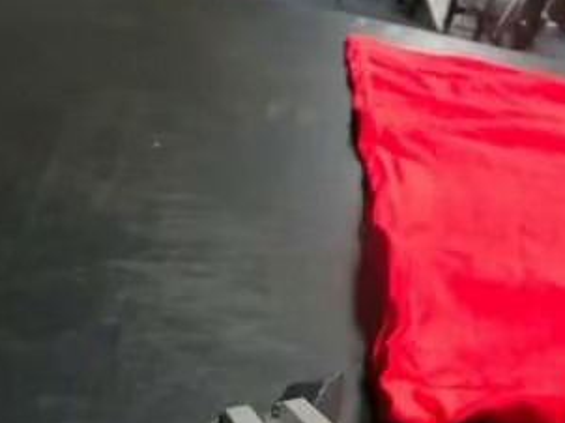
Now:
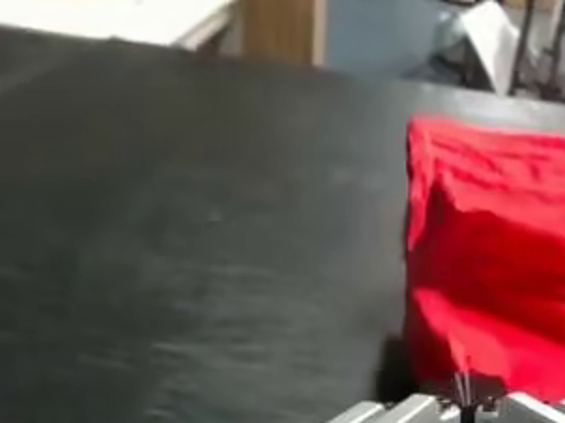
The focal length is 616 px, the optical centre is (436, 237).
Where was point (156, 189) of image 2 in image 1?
[96, 113]
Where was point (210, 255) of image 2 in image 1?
[155, 180]
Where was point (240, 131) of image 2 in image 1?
[176, 57]
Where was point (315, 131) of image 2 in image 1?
[251, 60]
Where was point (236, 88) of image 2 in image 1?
[170, 10]
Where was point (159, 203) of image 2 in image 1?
[101, 127]
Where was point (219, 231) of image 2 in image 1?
[162, 157]
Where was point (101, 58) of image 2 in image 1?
out of view
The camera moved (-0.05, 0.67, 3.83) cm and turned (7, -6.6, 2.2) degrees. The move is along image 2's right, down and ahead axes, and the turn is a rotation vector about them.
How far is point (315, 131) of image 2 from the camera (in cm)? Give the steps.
In image 1: (251, 60)
Lens distortion: small
With the camera's turn undone = (251, 60) rotated by (-7, 6.6, -2.2) degrees = (325, 148)
Disparity in y = 148 - 131 = 17 px
Pixels from centre = 148 - 237 = -89 px
Depth = (focal length · move down - pixels from centre · move ahead) / disparity = (616 · 0.67 - (-89) · 3.83) / 17 = (412.72 - (-340.87)) / 17 = 753.59 / 17 = 44.3 cm
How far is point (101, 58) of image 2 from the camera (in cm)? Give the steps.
In image 1: out of view, so can't triangulate
Depth ≈ 50.4 cm
